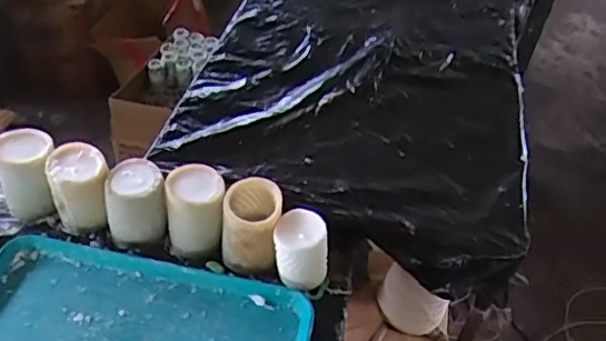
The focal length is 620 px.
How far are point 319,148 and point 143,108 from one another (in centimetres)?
71.8

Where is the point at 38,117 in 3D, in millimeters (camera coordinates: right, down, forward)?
(-864, -174, 1994)

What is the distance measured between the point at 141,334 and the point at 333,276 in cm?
27.2

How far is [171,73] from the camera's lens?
5.785ft

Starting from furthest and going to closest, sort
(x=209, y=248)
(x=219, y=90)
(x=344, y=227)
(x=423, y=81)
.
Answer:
(x=423, y=81)
(x=219, y=90)
(x=344, y=227)
(x=209, y=248)

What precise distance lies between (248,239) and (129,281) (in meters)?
0.173

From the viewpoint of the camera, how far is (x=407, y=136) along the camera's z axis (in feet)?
3.489

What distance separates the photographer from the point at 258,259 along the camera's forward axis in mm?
847

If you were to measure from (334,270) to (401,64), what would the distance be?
0.543 meters

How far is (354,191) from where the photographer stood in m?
0.953

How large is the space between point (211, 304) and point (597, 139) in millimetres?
2049

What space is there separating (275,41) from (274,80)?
12.7 centimetres

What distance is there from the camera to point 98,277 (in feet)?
2.741

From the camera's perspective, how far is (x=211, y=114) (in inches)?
41.68

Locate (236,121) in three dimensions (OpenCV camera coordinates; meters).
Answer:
(-0.113, -0.083, 1.049)

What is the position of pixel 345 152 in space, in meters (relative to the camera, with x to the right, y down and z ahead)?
(0.068, -0.029, 1.002)

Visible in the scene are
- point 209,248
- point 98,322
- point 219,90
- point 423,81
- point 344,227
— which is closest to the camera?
point 98,322

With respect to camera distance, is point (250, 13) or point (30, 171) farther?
point (250, 13)

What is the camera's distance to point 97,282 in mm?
827

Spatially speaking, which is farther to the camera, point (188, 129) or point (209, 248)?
point (188, 129)

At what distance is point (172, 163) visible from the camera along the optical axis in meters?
0.953

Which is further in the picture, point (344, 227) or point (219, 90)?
point (219, 90)

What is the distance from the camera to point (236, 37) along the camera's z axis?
1.205 m
